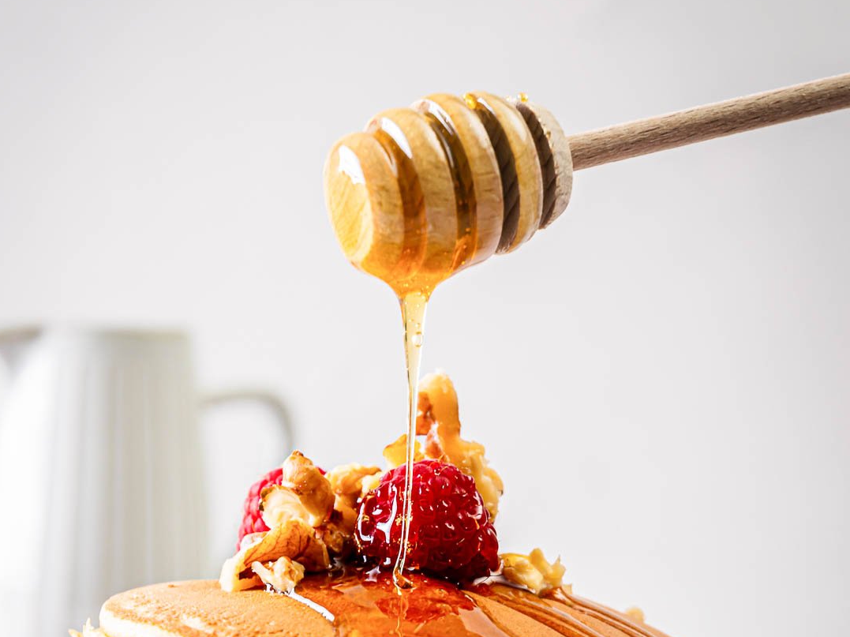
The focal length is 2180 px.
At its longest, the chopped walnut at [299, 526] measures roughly 1.2 inches.
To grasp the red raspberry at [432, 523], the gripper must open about 0.9 inches.
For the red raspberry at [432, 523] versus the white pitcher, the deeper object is the white pitcher.
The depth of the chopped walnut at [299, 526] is 14.5 inches.
